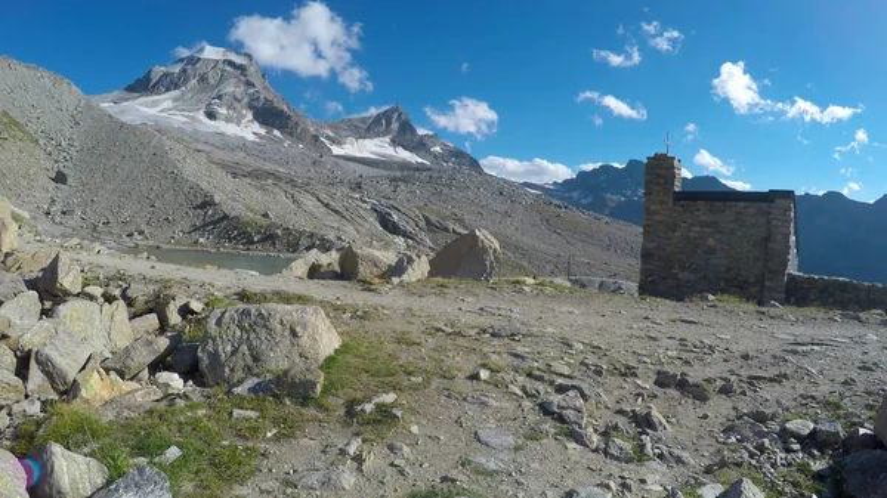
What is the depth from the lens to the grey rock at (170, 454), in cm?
543.4
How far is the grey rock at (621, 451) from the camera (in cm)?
639.8
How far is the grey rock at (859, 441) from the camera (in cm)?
659.8
